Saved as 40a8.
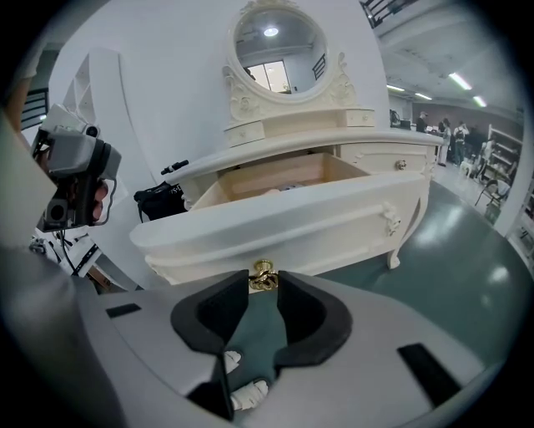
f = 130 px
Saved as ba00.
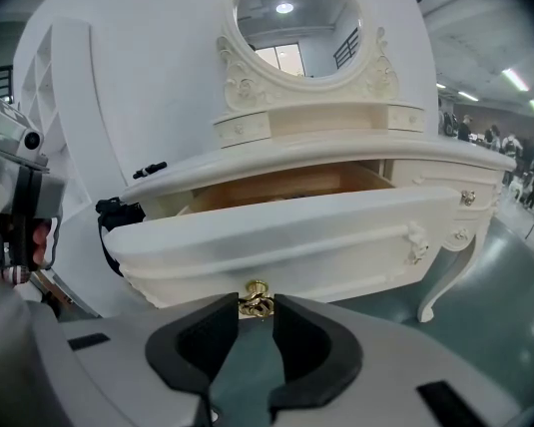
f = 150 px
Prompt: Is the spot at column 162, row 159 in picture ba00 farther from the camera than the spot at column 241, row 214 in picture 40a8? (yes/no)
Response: Yes

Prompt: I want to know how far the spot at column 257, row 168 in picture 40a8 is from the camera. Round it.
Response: Roughly 14 inches

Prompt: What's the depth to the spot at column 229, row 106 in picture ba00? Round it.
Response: Roughly 19 inches

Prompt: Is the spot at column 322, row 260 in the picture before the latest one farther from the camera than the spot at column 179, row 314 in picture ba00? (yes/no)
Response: Yes

